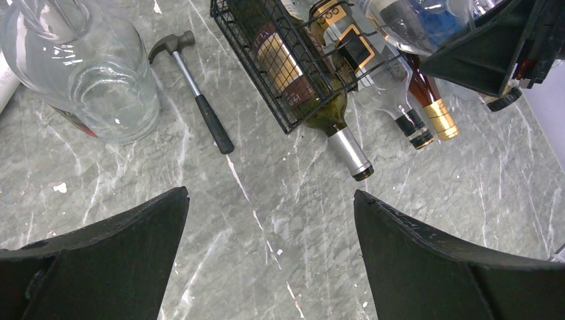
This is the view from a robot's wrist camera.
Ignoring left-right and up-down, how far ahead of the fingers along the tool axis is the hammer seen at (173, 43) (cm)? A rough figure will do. 26 cm or so.
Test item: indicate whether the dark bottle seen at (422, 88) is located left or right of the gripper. Right, judging by the image.
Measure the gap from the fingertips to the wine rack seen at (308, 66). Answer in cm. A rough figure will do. The fingertips are 23 cm from the wine rack seen at (308, 66).
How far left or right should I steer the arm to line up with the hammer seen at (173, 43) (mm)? Close to 133 mm to the left.
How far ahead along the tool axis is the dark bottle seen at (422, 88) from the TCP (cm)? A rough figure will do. Looks like 28 cm.
